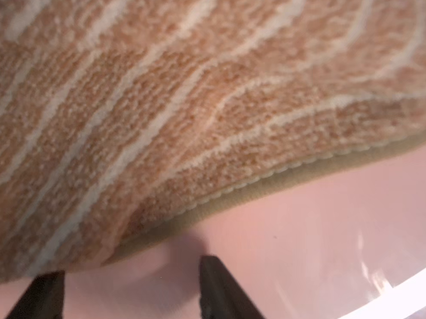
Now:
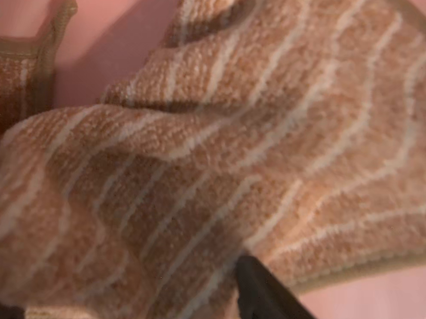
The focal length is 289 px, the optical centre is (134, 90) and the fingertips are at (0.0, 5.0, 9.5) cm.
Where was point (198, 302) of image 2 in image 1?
[66, 229]
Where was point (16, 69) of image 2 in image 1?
out of view
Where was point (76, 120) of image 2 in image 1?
out of view
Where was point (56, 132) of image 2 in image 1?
out of view
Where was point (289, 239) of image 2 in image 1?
[185, 149]
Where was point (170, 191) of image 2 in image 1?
[37, 94]
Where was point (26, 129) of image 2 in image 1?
out of view
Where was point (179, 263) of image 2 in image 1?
[49, 187]
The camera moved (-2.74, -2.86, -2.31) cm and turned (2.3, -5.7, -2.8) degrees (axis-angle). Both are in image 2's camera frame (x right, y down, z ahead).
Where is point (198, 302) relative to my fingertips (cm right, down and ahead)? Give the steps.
Same point in image 1: (66, 229)
Lens distortion: small
With the camera's turn undone = (66, 229) rotated by (-2.3, 5.7, 2.8) degrees = (88, 238)
Parallax in x = 88 - 198 = -110 px
Pixels from centre = 88 - 134 = -46 px
Depth = (focal length * move right - pixels from centre * move ahead) / parallax = (289 * (-2.74) - (-46) * (-2.31)) / (-110) = (-791.86 - 106.26) / (-110) = -898.12 / (-110) = 8.2 cm
Right of the camera: about 1.8 cm
Down from the camera: about 5.6 cm
Offset = (right, down, depth) - fingertips = (1.8, 5.6, 8.2) - (0.0, 5.0, 9.5) = (1.8, 0.6, -1.3) cm
Between the fingers? yes
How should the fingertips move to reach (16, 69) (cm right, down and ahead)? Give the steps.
Same point in image 1: out of view, so can't triangulate
Depth: about 11.9 cm
Right of the camera = (x - centre x) * depth / focal length = (16 - 134) * 11.9 / 289 = -4.9 cm
Down from the camera = (y - centre y) * depth / focal length = (69 - 90) * 11.9 / 289 = -0.9 cm
Offset = (right, down, depth) - fingertips = (-4.9, -0.9, 11.9) - (0.0, 5.0, 9.5) = (-4.9, -5.9, 2.4) cm
Between the fingers? no
